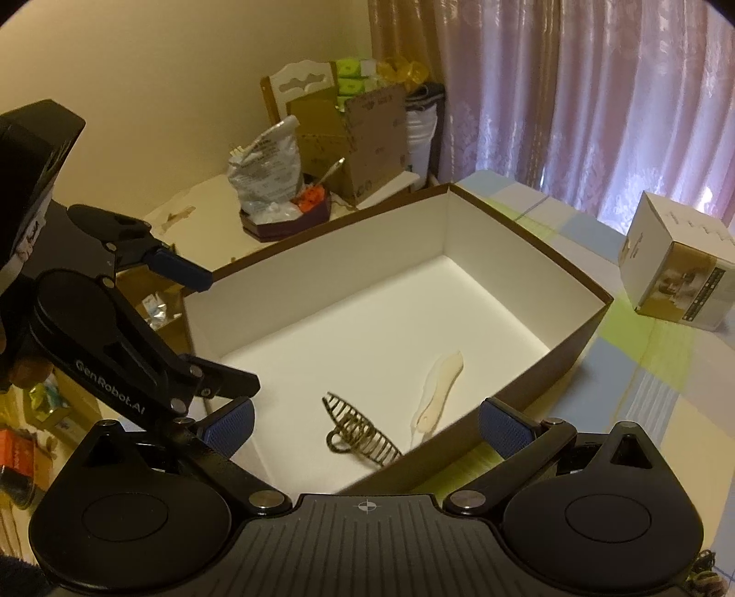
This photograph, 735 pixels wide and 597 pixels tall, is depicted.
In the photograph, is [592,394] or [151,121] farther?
[151,121]

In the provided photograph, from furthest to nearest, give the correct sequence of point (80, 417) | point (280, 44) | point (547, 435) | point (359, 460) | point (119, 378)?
point (280, 44) > point (80, 417) > point (359, 460) > point (119, 378) > point (547, 435)

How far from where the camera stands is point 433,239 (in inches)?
17.35

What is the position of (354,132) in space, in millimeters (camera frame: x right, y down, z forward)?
(-25, -621, 1039)

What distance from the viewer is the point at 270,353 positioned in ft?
1.252

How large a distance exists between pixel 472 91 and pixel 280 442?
1.593m

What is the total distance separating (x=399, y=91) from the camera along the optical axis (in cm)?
112.6

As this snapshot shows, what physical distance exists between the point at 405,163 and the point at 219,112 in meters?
0.923

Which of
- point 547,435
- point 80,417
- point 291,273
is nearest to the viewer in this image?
point 547,435

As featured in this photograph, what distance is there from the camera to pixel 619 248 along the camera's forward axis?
0.456m

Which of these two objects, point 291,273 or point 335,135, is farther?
point 335,135

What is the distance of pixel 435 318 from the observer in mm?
394

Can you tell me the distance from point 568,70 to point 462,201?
1165 millimetres

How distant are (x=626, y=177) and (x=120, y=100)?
2.157 meters

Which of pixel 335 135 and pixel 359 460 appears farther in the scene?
pixel 335 135

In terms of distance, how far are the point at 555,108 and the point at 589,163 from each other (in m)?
0.266

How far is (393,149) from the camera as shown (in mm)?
1261

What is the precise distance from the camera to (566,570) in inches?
1.36

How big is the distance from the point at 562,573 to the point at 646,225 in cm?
52.0

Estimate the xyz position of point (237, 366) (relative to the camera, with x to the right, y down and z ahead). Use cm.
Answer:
(-14.3, 5.6, 37.5)

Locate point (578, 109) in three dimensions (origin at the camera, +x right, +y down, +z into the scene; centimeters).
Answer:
(85.5, -82.4, 97.7)

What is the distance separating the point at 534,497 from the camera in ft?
0.175

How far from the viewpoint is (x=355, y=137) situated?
41.26 inches
